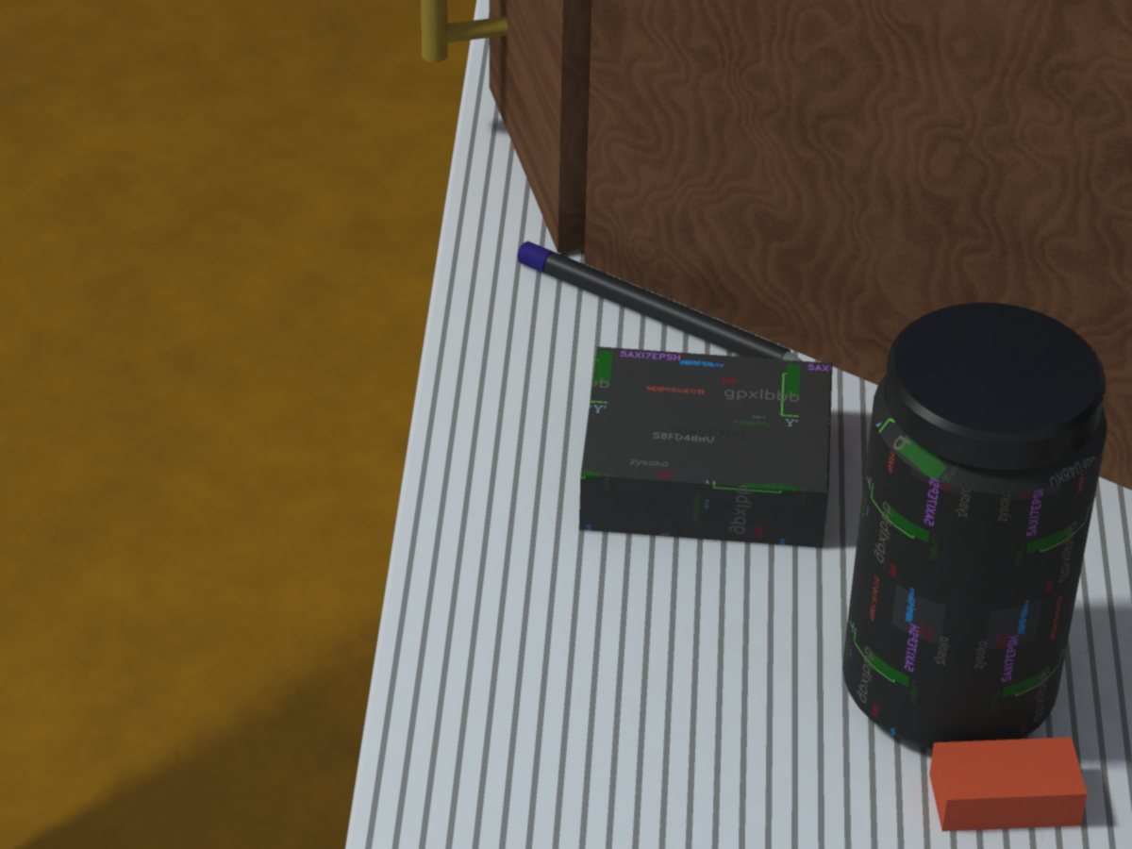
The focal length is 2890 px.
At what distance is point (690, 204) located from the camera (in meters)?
1.112

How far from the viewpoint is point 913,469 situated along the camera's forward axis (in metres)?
0.890

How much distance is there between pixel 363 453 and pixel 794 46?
1.182 metres

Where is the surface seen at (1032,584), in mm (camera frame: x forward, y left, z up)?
(911, -147, -50)

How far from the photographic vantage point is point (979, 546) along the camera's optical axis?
897mm

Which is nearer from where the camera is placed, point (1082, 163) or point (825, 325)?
point (1082, 163)

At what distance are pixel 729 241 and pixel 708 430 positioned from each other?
99 millimetres

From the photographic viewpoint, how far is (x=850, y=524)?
3.443 feet

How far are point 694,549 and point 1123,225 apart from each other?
0.189 meters

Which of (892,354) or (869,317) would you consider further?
(869,317)

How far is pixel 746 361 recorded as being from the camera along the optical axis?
1.074m

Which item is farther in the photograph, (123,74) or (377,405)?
(123,74)

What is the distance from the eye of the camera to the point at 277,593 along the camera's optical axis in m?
2.070

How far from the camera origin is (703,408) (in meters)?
1.053

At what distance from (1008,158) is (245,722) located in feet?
3.524

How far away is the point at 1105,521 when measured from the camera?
3.457 ft

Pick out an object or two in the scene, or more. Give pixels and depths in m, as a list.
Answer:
- jar [973,524]: 0.891 m
- box [707,447]: 1.037 m

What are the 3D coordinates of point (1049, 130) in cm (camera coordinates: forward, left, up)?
(99.6, -16.7, 10.1)
